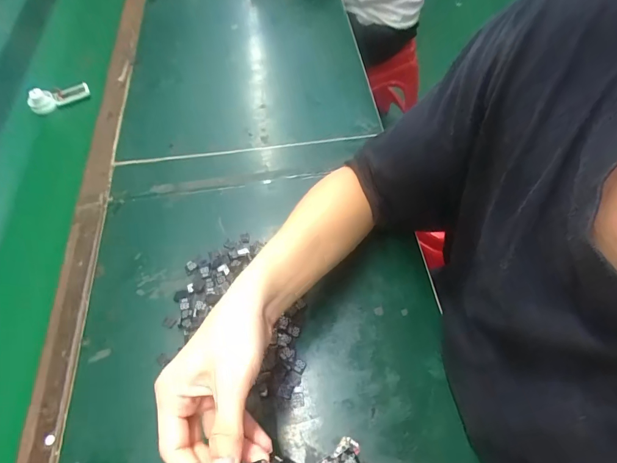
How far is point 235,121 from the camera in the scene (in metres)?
0.921

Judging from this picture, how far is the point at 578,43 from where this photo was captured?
0.214 meters

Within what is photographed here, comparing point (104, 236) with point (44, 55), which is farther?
point (44, 55)

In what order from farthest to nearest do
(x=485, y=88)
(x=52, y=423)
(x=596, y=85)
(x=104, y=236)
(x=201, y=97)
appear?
(x=201, y=97)
(x=104, y=236)
(x=52, y=423)
(x=485, y=88)
(x=596, y=85)

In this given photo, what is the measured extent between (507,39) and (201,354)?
293 mm

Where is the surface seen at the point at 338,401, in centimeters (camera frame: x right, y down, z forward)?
(2.9, 16.9, 36.5)

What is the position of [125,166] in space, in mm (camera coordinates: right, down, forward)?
(-264, -91, 551)

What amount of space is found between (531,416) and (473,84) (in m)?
0.237

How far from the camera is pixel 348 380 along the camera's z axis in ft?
1.229

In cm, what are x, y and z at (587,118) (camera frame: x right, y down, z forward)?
(15.0, -6.0, 20.7)

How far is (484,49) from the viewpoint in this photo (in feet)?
0.885

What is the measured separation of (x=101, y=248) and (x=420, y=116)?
0.414 m

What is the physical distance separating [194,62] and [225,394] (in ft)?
2.334

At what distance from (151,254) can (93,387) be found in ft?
0.522

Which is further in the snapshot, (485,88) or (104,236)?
(104,236)

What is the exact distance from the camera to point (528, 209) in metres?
0.243

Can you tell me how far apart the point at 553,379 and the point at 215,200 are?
420 mm

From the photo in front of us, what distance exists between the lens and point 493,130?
0.266 m

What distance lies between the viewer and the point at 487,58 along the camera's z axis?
26.5 centimetres

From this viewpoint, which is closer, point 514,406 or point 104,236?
point 514,406

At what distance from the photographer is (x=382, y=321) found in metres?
0.409

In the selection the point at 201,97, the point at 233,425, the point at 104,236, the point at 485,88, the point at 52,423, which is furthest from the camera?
the point at 201,97

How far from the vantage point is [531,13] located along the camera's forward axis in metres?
0.236
